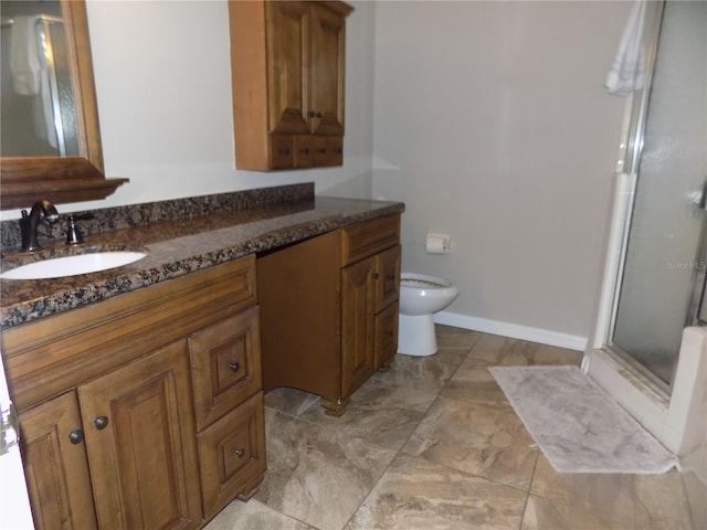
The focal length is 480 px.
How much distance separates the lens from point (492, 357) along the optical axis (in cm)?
267

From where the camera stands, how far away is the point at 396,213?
7.52ft

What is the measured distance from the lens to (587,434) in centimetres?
197

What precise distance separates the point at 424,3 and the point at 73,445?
275 cm

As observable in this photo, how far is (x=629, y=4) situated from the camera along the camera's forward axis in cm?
230

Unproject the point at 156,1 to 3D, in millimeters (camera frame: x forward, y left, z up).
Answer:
(1709, 695, 929)

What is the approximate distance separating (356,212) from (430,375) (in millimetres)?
969

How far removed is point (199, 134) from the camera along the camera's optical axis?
6.38ft

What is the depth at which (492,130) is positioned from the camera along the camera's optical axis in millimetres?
2729

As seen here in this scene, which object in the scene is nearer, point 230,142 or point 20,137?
point 20,137

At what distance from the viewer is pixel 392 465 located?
1.78 meters

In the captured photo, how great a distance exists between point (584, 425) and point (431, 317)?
914 mm

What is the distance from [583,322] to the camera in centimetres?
272

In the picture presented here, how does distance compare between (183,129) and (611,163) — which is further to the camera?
(611,163)

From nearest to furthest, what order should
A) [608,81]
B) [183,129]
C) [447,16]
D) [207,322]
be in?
[207,322] → [183,129] → [608,81] → [447,16]

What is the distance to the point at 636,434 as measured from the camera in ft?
6.44

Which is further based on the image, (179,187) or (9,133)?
(179,187)

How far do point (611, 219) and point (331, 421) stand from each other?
1622mm

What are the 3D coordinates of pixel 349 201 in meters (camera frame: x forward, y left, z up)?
(2.41, 0.02, 0.32)

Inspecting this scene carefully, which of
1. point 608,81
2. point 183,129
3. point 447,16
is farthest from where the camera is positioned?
point 447,16

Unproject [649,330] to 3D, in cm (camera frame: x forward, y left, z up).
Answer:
(223, -136, -30)

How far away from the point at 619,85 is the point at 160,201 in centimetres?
205

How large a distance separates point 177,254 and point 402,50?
220cm
